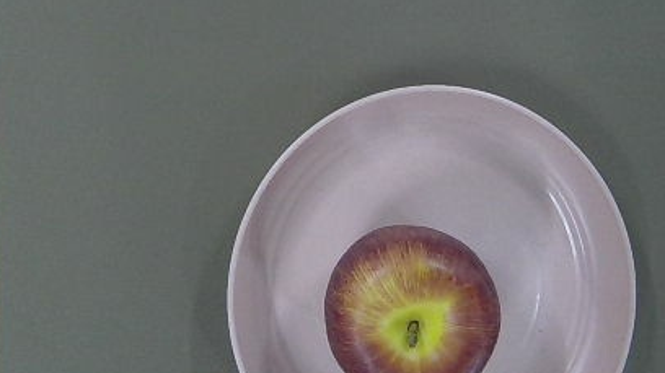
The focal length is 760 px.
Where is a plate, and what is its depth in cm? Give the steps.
Location: (460, 162)
Edges: (230, 274), (633, 274)
Span in the image = 633 - 230 = 403 px
True span ≈ 20.2 cm
Distance = focal length * true span / span in the image = 760 * 20.2 / 403 = 38.1 cm
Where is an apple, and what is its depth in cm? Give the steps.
Location: (413, 315)
Edges: (331, 275), (490, 354)
Span in the image = sqrt((490 - 331)^2 + (354 - 275)^2) = 178 px
True span ≈ 7.6 cm
Distance = focal length * true span / span in the image = 760 * 7.6 / 178 = 32.4 cm
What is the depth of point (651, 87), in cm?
41.8
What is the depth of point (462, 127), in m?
0.392
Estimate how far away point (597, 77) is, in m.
0.415
